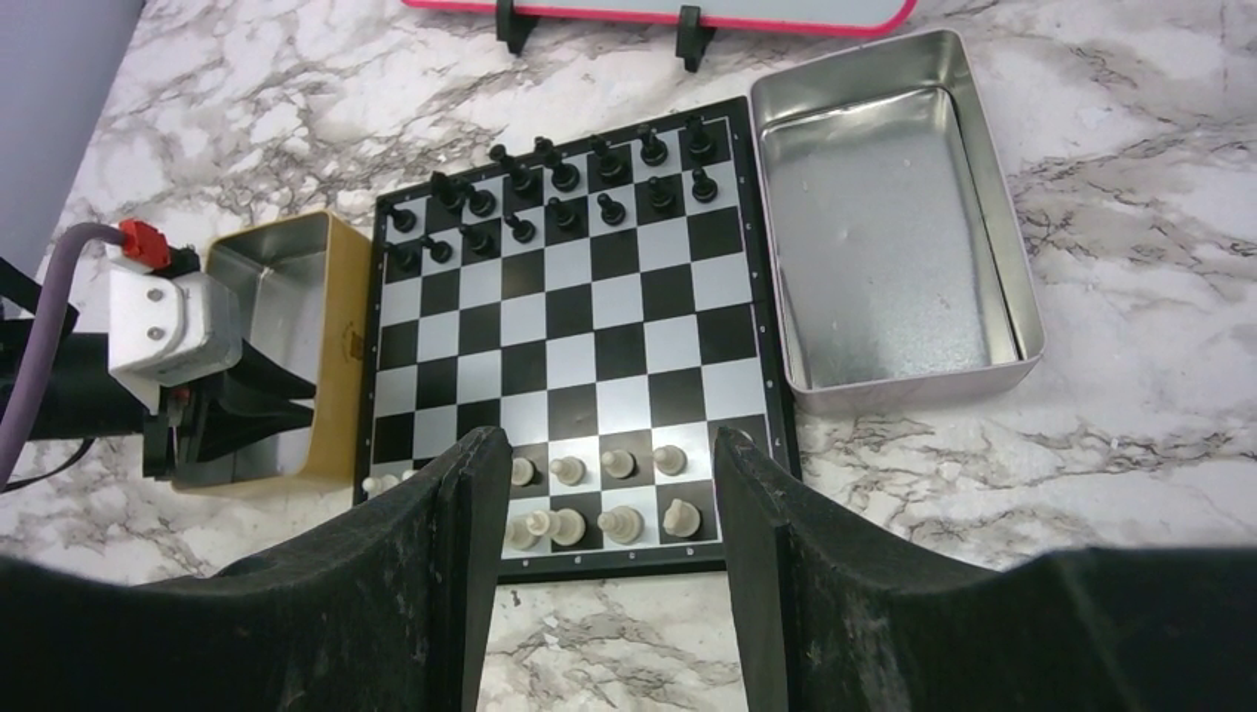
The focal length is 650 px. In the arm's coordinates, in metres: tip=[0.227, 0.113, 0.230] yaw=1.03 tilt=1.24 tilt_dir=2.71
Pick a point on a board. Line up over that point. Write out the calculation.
Board: pixel (587, 337)
Going straight down, the gripper lands at: (755, 528)
Gap right in the image ≈ -0.088 m
Gap up in the image ≈ 0.114 m
Image right, in the arm's axes = (cos(yaw), sin(yaw)) = (cos(1.03), sin(1.03)) = (0.515, 0.857)
Image up, in the arm's axes = (-sin(yaw), cos(yaw)) = (-0.857, 0.515)
Move = gap right × image right + gap up × image up = -0.088 × (0.515, 0.857) + 0.114 × (-0.857, 0.515) = (-0.143, -0.017) m
Target = tip + move = (0.227, 0.113) + (-0.143, -0.017) = (0.084, 0.096) m
Distance to move = √((-0.143)² + (-0.017)²) = 0.144 m
Lined up already (within 0.02 m)? 0.144 ≥ 0.02, so no
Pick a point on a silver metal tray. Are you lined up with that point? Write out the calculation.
Silver metal tray: pixel (904, 289)
Going straight down, the gripper lands at: (755, 528)
Gap right in the image ≈ 0.092 m
Gap up in the image ≈ 0.122 m
Image right, in the arm's axes = (cos(yaw), sin(yaw)) = (cos(1.03), sin(1.03)) = (0.515, 0.857)
Image up, in the arm's axes = (-sin(yaw), cos(yaw)) = (-0.857, 0.515)
Move = gap right × image right + gap up × image up = 0.092 × (0.515, 0.857) + 0.122 × (-0.857, 0.515) = (-0.057, 0.142) m
Target = tip + move = (0.227, 0.113) + (-0.057, 0.142) = (0.170, 0.255) m
Distance to move = √((-0.057)² + 0.142²) = 0.153 m
Lined up (within 0.02 m)? 0.153 ≥ 0.02, so no
